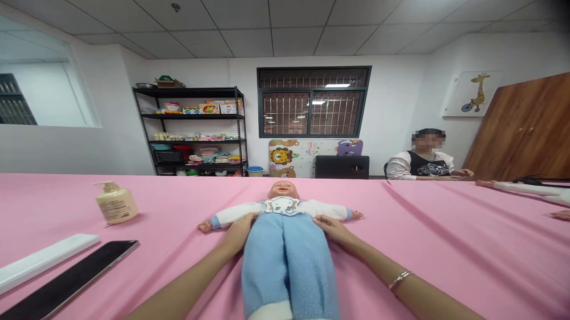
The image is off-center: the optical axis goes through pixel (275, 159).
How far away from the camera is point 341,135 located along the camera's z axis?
2.624 meters

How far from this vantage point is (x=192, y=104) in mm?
2211

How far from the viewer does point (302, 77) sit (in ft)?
7.304

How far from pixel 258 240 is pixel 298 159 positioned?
85.88 inches

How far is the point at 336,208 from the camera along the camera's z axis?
1.500 feet

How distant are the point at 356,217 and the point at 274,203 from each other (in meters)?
0.285

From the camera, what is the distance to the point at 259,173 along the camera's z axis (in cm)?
243.6

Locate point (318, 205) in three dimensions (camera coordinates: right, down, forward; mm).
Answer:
(139, 198, 462)

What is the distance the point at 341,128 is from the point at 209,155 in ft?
8.129

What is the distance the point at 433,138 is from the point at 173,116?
10.480 ft

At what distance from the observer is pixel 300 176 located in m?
2.543

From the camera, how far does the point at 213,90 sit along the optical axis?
1.882 metres

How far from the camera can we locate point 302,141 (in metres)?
2.378

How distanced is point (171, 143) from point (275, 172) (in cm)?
185.5

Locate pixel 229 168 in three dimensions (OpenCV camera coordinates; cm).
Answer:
(-77.2, 20.3, 237.8)

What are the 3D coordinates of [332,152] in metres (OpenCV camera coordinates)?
(1.014, -0.167, 2.508)

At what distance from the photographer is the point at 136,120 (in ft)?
6.920

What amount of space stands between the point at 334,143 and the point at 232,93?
1.854 m
